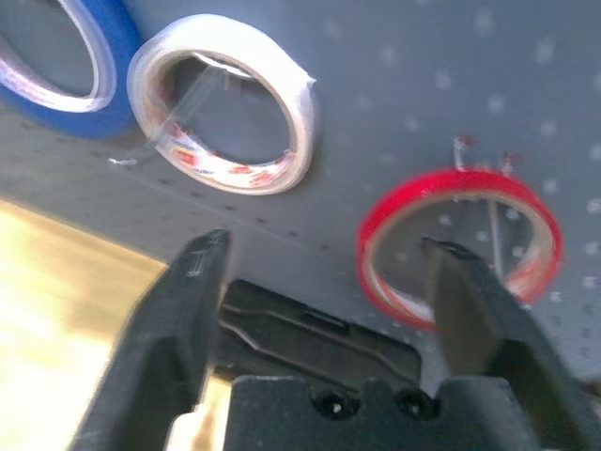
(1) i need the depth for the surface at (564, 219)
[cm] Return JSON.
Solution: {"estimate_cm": 19.8}
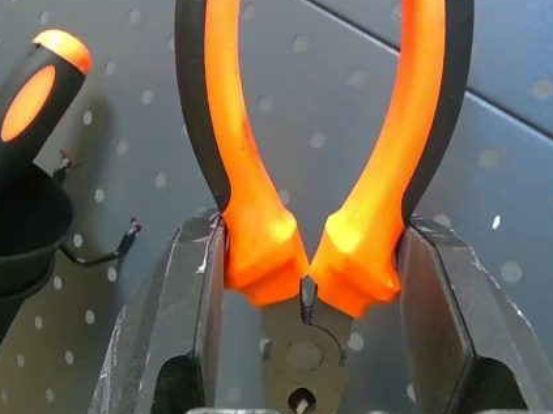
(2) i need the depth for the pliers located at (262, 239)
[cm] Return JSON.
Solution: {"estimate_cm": 11.3}
